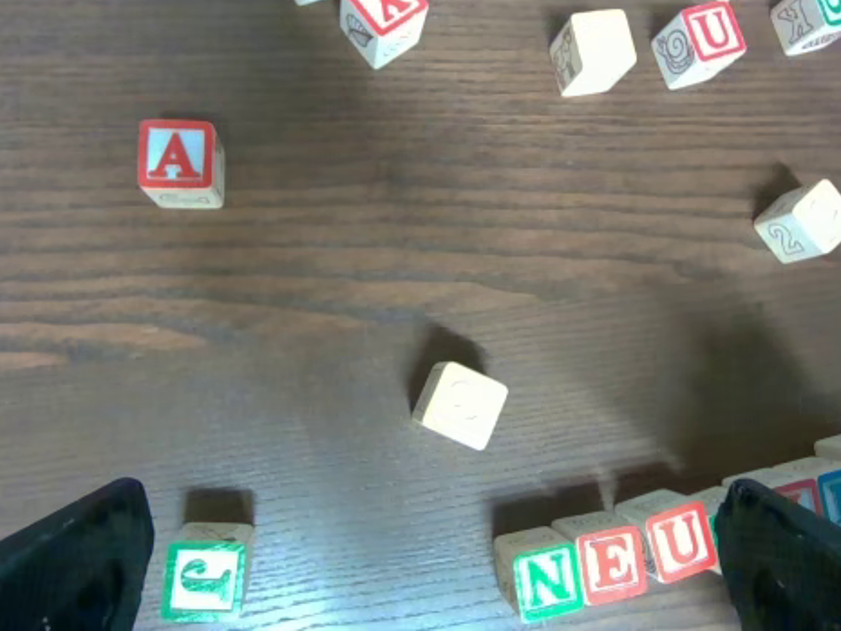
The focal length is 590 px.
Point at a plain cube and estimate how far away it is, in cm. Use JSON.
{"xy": [809, 221], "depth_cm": 29.8}
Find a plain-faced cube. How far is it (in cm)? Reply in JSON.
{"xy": [592, 49], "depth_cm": 28.9}
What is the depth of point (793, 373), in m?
0.320
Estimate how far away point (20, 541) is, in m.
0.073
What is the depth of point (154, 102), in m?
0.277
